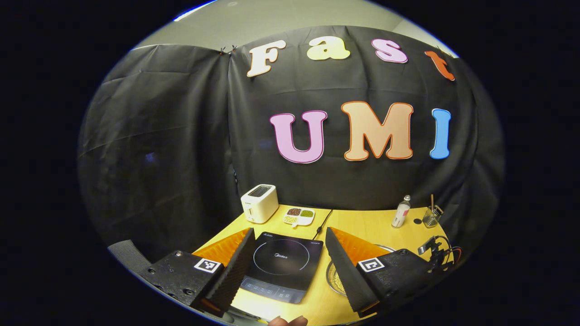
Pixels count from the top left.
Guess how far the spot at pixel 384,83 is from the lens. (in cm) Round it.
roughly 43 centimeters
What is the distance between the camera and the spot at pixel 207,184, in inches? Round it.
roughly 28 inches
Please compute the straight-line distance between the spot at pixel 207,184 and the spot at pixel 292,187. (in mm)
roughly 486 millimeters
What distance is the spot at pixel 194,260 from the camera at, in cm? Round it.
roughly 6 centimeters
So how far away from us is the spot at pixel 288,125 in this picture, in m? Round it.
roughly 0.67 meters
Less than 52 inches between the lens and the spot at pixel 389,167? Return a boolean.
true
